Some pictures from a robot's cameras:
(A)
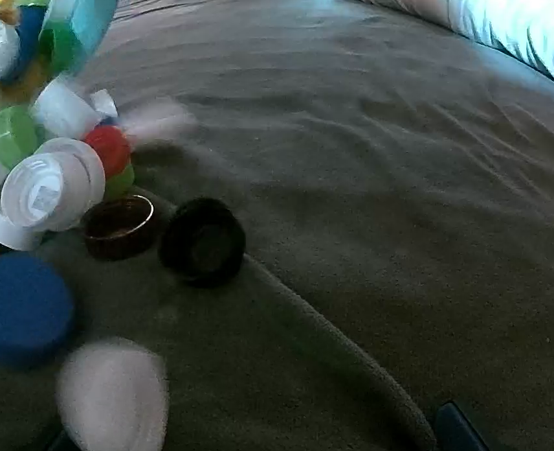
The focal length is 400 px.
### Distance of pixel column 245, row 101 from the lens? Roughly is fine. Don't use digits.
twenty-six centimetres

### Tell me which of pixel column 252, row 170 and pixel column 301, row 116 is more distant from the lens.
pixel column 301, row 116

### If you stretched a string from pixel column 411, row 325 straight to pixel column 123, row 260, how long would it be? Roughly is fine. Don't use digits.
eleven centimetres

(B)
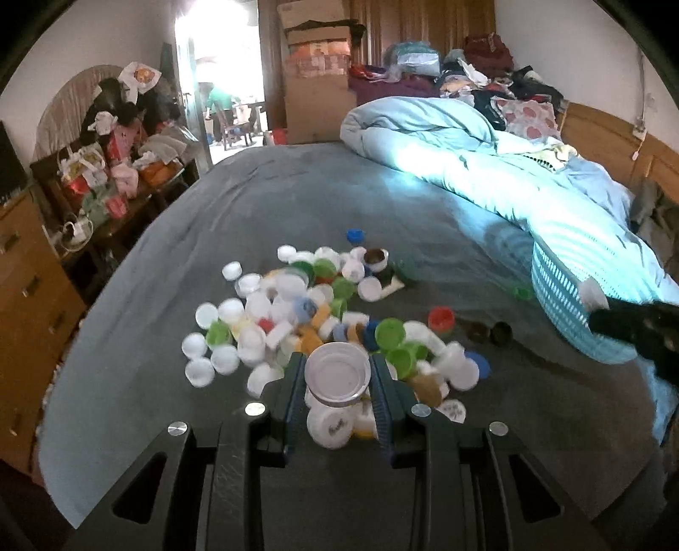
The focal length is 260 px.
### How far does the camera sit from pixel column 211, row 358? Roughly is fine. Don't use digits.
twenty-six centimetres

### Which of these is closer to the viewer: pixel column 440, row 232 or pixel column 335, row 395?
pixel column 335, row 395

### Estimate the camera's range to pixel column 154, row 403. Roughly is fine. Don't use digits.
twenty-two centimetres

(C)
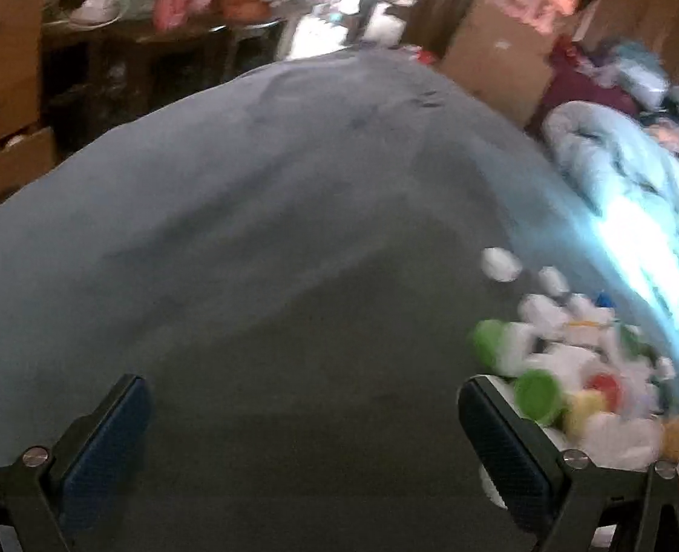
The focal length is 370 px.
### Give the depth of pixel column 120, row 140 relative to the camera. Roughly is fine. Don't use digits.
twenty-one centimetres

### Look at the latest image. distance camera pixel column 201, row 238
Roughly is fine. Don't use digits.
eighteen centimetres

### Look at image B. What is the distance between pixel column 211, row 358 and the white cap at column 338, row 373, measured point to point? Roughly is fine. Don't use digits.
twenty centimetres

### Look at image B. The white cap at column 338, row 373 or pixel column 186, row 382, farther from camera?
pixel column 186, row 382

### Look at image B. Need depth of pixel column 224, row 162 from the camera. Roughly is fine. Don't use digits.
ninety-one centimetres

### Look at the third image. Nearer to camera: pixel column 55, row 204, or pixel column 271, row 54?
pixel column 55, row 204

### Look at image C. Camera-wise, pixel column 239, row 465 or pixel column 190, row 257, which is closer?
pixel column 239, row 465

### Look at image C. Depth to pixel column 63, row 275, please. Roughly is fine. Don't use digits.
thirteen centimetres

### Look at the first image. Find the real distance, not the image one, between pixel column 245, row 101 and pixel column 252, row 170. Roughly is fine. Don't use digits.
nine centimetres

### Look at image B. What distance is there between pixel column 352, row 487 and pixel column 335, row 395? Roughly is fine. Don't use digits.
thirteen centimetres

